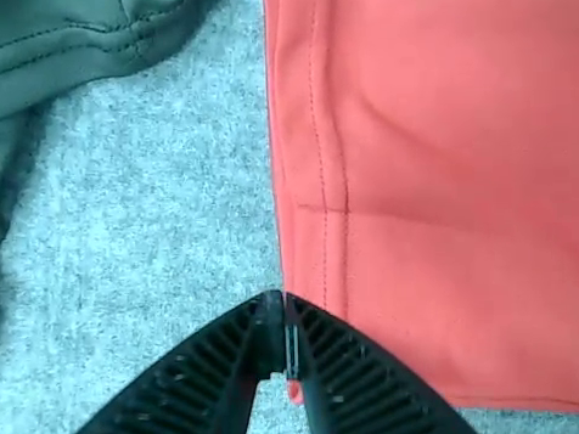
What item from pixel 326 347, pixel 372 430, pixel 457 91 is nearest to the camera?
pixel 372 430

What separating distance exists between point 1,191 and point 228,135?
0.266 feet

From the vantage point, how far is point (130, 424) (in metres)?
0.089

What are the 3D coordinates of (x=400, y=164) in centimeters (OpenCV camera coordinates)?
(3.3, -1.6, 16.5)

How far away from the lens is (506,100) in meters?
0.165

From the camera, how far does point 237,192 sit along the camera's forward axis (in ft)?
0.620

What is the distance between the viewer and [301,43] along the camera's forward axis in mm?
166

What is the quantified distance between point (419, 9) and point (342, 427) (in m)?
0.131

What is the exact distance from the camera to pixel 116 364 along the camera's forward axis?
0.650ft

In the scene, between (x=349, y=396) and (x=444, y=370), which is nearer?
(x=349, y=396)

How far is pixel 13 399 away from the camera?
0.666 ft

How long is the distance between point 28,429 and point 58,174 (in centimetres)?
9.4

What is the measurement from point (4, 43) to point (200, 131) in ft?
0.207

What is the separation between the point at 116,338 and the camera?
197 millimetres

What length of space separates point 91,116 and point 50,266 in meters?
0.055

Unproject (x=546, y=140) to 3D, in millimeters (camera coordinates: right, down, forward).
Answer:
(78, -23, 165)

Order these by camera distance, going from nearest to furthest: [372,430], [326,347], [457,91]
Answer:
1. [372,430]
2. [326,347]
3. [457,91]

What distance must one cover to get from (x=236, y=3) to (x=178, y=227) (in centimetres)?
7.7

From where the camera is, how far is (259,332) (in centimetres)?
11.9

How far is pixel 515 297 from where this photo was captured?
0.166 metres

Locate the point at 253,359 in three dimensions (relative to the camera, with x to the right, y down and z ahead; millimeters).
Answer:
(-7, 29, 115)

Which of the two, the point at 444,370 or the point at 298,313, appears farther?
the point at 444,370

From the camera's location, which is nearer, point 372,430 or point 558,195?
point 372,430
